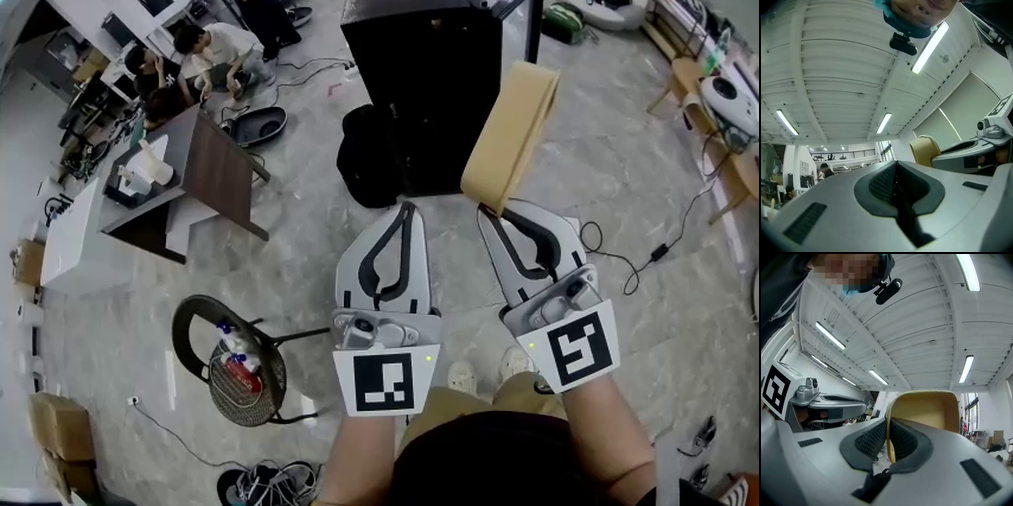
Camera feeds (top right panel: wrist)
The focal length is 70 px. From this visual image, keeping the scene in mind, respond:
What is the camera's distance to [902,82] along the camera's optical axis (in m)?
2.023

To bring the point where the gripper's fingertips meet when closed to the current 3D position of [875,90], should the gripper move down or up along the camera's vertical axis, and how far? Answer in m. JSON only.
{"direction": "up", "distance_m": 1.145}

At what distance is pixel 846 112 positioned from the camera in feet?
9.064

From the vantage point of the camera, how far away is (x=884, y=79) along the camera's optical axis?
1.900 metres

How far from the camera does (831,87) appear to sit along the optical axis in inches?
70.50

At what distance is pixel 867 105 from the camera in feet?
8.683

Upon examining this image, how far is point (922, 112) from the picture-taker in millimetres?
3353

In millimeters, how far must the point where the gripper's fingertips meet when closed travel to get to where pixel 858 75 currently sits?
2251

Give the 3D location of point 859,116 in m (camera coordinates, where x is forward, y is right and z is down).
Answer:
(3.128, -1.172, -0.387)

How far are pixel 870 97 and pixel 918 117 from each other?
256.2cm

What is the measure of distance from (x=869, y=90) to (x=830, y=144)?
3.614 meters

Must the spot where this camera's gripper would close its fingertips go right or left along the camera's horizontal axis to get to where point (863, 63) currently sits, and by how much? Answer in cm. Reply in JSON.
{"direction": "left", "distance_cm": 62.5}

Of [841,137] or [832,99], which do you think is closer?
[832,99]

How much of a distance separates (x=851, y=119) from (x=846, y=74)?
1925mm

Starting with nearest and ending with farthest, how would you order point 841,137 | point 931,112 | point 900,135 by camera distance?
point 931,112 → point 841,137 → point 900,135

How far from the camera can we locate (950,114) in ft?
7.859

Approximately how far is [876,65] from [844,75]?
882 millimetres

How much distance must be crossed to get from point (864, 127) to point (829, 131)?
1.913 meters

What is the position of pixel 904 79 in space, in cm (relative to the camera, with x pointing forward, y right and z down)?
(195.8, 50.5, -139.8)

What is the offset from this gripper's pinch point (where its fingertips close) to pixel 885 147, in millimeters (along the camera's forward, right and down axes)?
(5030, -159, 1420)

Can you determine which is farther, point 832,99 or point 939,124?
point 939,124

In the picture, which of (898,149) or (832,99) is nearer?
(832,99)

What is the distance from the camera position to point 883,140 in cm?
460.6

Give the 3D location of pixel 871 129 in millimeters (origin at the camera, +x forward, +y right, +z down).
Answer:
(3893, -840, 167)

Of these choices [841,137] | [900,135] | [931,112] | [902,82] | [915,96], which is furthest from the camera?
[900,135]

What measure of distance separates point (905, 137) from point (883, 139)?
1.399 meters

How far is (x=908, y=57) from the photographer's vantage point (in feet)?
4.606
